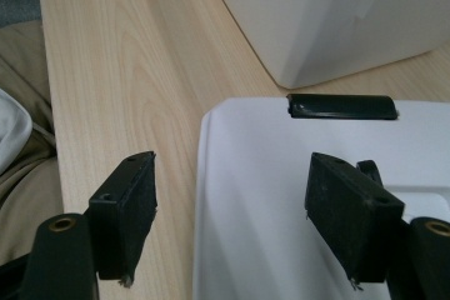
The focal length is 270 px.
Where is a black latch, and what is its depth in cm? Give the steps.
Pixel: (340, 106)
Edge pixels: (289, 105), (395, 108)
Span in the image = sqrt((395 - 289)**2 + (108 - 105)**2) = 106 px
True span ~ 6.7 cm
Depth = focal length * true span / span in the image = 270 * 6.7 / 106 = 17.1 cm
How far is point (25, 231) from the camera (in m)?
0.242
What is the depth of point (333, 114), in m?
0.166
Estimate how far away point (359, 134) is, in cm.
16.2
